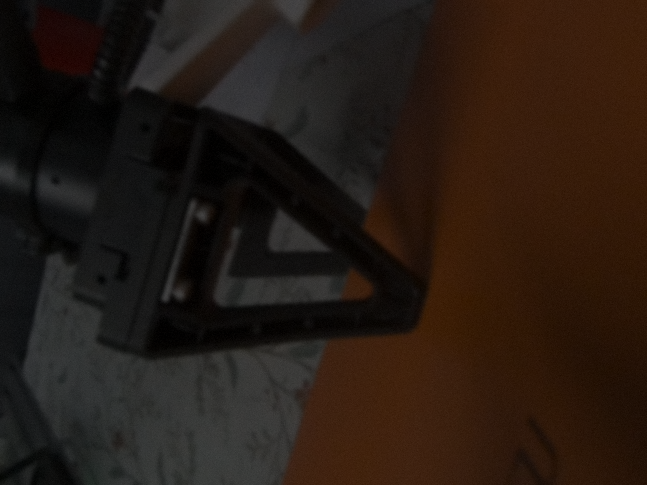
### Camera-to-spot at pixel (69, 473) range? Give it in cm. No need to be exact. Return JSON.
{"answer_cm": 54}

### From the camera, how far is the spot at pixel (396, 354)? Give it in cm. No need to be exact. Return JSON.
{"answer_cm": 18}

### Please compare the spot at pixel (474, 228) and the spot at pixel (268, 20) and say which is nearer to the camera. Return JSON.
{"answer": "spot at pixel (474, 228)"}

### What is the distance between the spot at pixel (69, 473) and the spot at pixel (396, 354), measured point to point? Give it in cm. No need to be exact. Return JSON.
{"answer_cm": 47}

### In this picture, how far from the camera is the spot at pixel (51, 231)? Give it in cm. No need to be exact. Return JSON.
{"answer_cm": 21}

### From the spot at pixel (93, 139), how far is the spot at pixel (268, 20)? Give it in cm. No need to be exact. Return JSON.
{"answer_cm": 7}

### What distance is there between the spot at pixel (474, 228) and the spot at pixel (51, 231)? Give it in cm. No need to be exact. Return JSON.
{"answer_cm": 14}

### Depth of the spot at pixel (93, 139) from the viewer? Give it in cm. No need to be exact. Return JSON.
{"answer_cm": 20}

